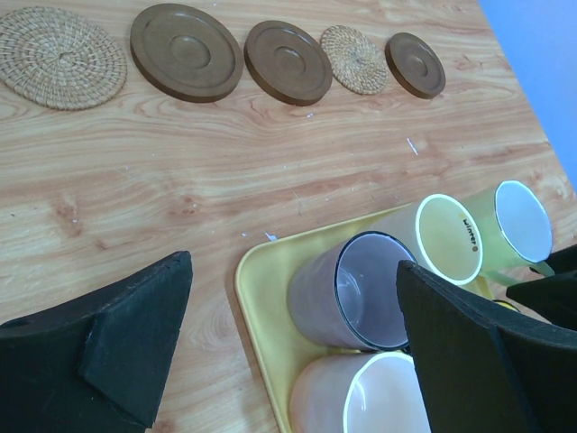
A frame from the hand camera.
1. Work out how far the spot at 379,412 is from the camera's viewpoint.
11.2 in
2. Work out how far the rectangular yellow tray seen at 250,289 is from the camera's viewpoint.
12.0 in
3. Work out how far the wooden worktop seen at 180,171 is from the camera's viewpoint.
12.4 in
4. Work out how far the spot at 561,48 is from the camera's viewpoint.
26.0 in
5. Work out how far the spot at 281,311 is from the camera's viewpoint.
12.3 in
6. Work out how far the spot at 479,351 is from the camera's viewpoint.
3.2 in
